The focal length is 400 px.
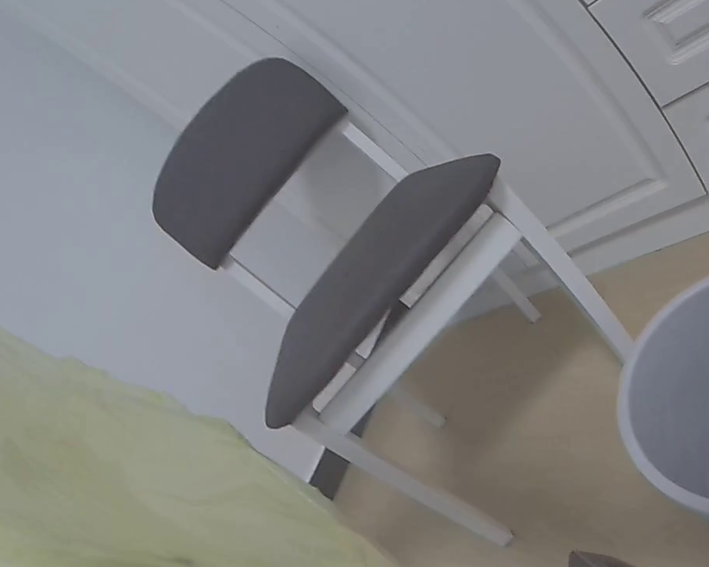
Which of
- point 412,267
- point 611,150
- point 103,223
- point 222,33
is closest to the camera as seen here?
point 412,267

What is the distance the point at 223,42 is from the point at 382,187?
1.450 ft

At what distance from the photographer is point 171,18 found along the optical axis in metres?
0.74

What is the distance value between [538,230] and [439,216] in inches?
4.84

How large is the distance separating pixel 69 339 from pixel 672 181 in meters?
1.30

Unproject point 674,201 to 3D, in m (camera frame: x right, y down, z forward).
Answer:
(0.548, -0.165, 0.592)

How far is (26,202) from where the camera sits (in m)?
0.90

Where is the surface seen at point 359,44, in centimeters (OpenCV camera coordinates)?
(0.6, -41.1, 66.1)

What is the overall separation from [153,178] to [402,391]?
917 mm

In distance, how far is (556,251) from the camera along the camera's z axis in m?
0.44

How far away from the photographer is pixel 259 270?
1.19 m

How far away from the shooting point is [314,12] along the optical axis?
64.6 centimetres

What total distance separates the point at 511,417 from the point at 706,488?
0.41 meters

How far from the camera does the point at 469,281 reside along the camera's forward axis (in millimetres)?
432

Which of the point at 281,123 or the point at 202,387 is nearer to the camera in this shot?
the point at 281,123

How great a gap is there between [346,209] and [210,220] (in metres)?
0.35

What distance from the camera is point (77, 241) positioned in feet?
3.13

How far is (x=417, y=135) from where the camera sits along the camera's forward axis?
75.6 centimetres

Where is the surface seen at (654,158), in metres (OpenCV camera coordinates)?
(0.481, -0.223, 0.563)

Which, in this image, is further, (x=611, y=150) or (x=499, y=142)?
(x=499, y=142)

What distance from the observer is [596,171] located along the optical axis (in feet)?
2.08

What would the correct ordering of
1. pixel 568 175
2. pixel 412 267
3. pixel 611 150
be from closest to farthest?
pixel 412 267 < pixel 611 150 < pixel 568 175

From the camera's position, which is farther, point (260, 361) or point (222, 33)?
point (260, 361)
